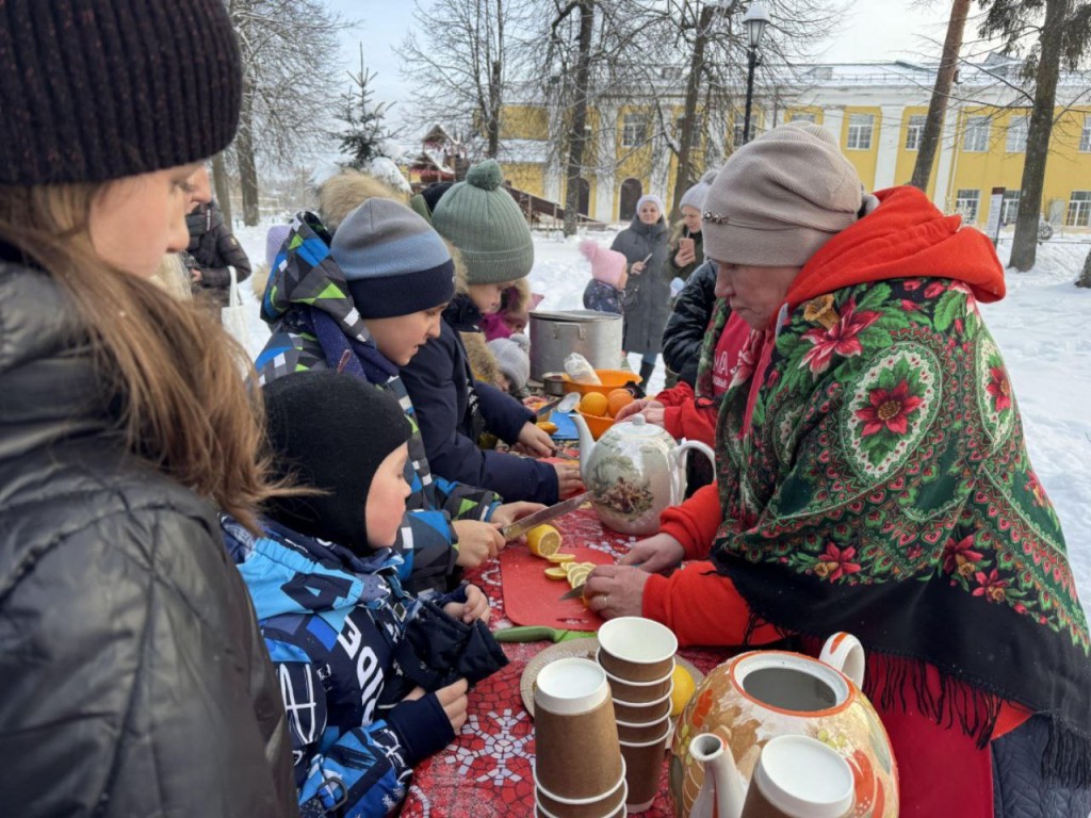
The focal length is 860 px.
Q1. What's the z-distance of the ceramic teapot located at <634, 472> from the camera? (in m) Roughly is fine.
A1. approx. 1.47 m

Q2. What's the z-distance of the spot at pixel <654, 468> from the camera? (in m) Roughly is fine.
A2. approx. 1.48 m

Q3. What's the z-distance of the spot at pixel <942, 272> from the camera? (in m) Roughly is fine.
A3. approx. 1.05 m

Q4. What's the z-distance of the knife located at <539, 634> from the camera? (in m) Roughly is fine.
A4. approx. 1.23 m

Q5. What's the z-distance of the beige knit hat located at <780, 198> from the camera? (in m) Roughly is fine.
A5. approx. 1.18 m

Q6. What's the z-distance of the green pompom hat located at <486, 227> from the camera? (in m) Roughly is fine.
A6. approx. 2.22 m

